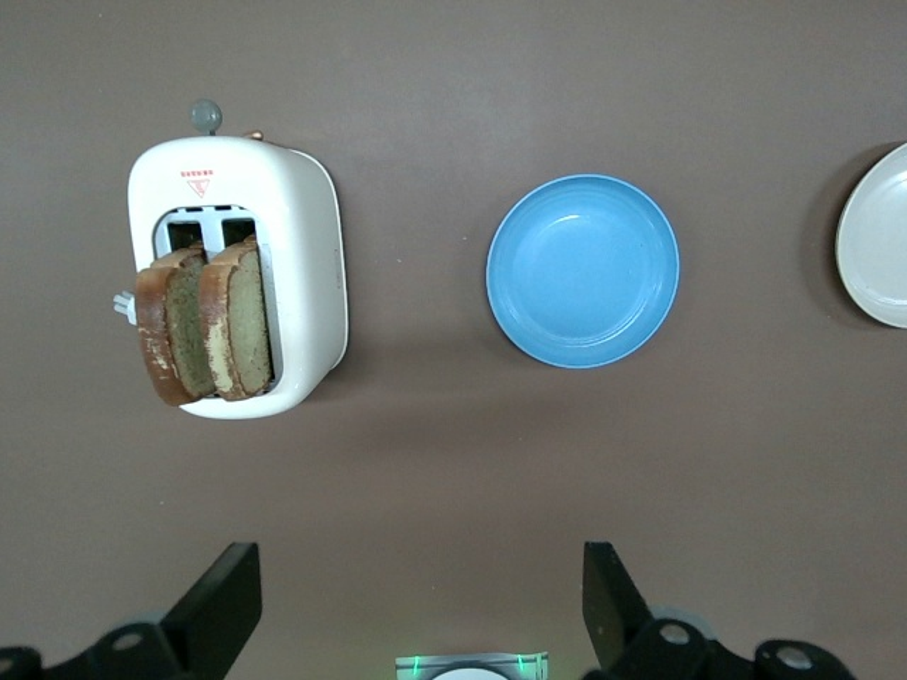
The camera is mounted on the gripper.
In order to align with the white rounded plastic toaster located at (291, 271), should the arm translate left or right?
left
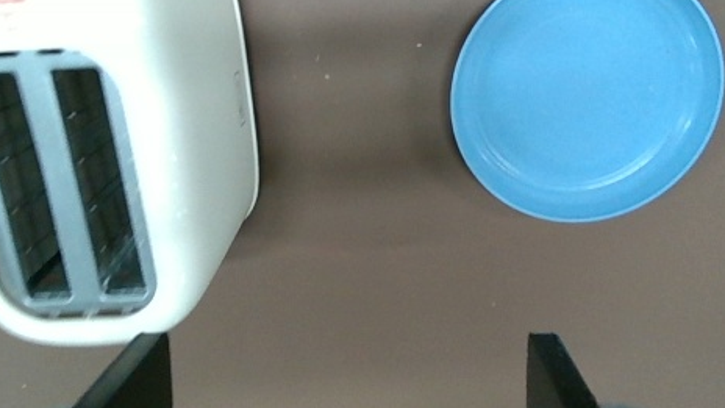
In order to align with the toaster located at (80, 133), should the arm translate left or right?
left
